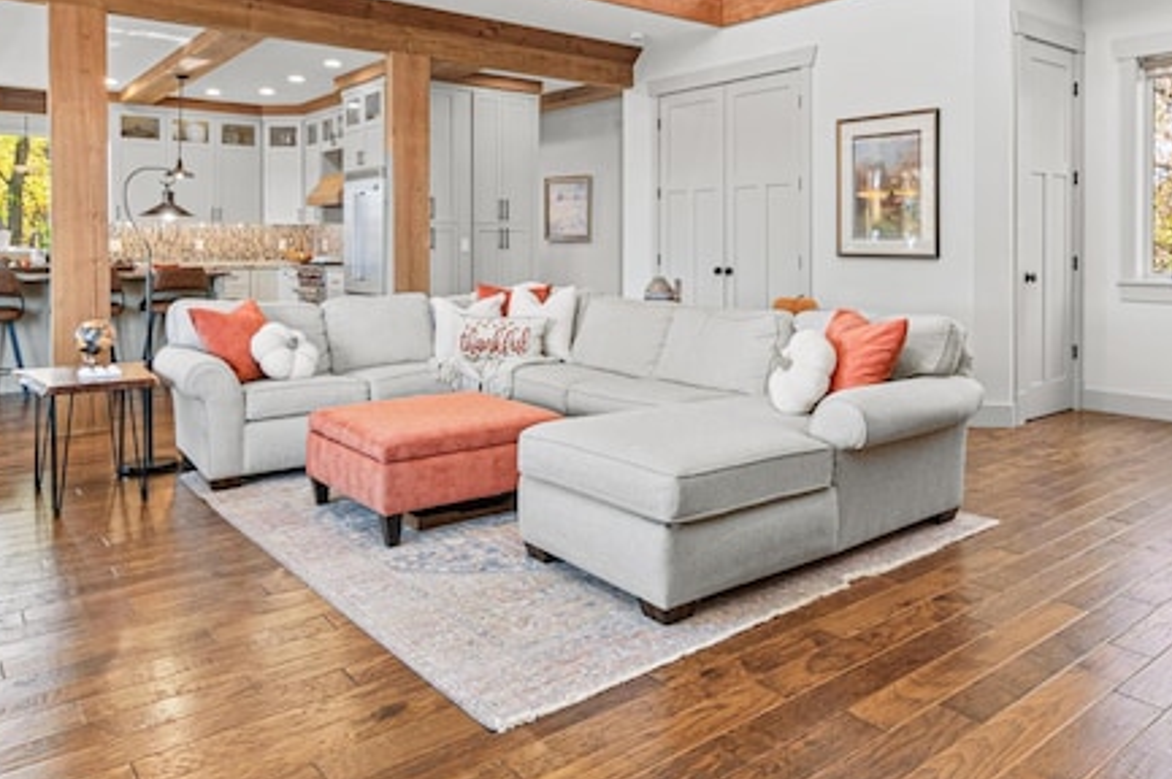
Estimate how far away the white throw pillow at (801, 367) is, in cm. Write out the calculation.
Endpoints: (801, 329), (801, 416)
Real span ≈ 33.8 cm
Span in the image = 416 - 329 = 87 px
Focal length ≈ 880 px
Depth = focal length × real span / span in the image = 880 × 33.8 / 87 = 341.9 cm
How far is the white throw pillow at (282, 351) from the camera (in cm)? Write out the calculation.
Endpoints: (250, 351), (320, 351)
Real span ≈ 36.0 cm
Span in the image = 320 - 250 = 70 px
Depth = focal length × real span / span in the image = 880 × 36.0 / 70 = 452.6 cm
